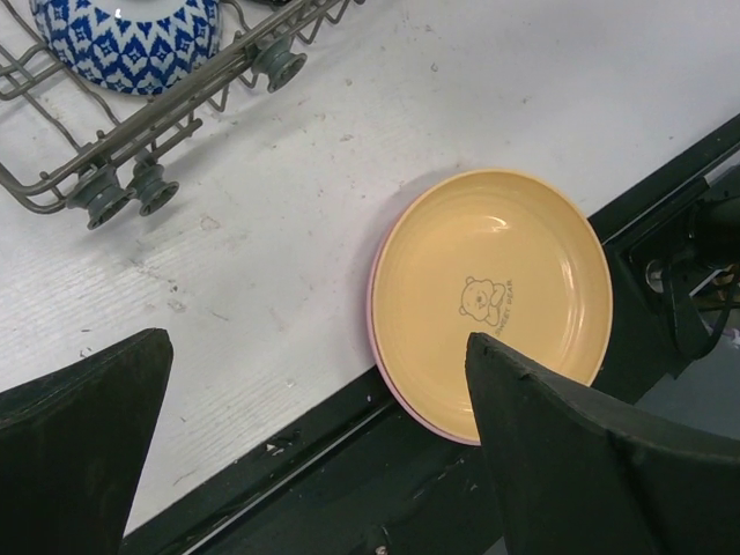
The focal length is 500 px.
Which way the yellow plate at 490,266 moves to reach the blue-white bowl at 130,43, left or right in the image: left.
the on-screen vertical direction for getting the yellow plate at 490,266 to the blue-white bowl at 130,43 is up
